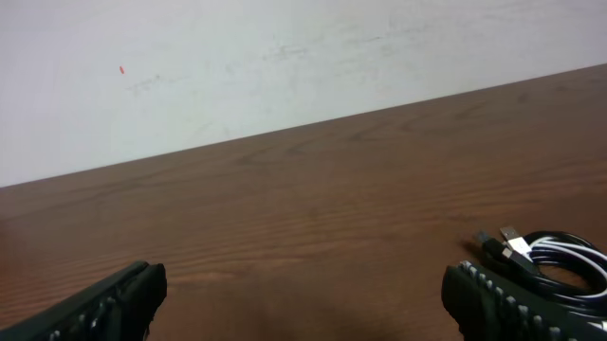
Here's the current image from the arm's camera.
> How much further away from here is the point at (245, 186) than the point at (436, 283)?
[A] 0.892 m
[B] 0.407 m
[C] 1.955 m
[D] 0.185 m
[D] 0.185 m
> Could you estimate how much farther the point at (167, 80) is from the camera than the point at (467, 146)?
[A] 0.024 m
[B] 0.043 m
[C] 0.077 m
[C] 0.077 m
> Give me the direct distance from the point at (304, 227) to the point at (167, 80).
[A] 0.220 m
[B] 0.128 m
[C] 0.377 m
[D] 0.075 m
[C] 0.377 m
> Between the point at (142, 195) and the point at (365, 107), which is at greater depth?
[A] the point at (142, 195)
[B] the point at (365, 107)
[B] the point at (365, 107)
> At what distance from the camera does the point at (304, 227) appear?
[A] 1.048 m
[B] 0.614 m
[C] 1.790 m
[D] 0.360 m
[D] 0.360 m
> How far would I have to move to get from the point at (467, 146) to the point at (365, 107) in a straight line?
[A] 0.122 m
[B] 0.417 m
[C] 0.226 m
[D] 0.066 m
[C] 0.226 m
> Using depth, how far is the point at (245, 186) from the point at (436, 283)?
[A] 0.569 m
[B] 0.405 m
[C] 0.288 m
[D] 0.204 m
[C] 0.288 m
